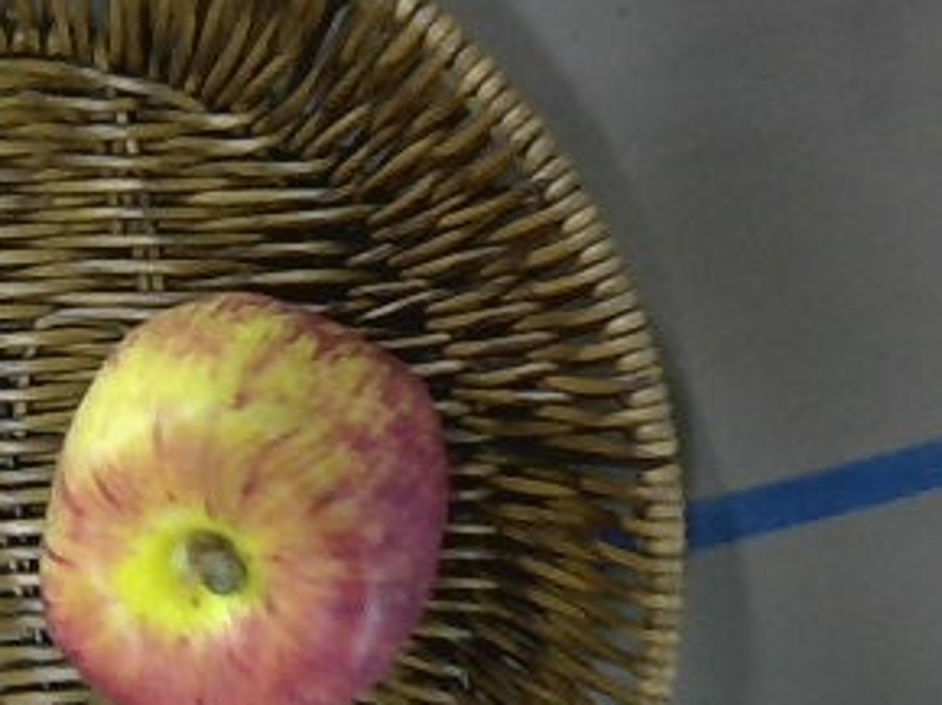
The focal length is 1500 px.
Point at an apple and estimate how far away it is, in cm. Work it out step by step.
Position in the image: (248, 495)
Edge pixels: (60, 463), (433, 587)
Apparent size = √((433 − 60)² + (587 − 463)²) = 393 px
Real size ≈ 6.3 cm
Depth = focal length × real size / apparent size = 1500 × 6.3 / 393 = 24.0 cm
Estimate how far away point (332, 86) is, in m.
0.27
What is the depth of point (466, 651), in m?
0.29
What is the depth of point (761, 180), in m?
0.28
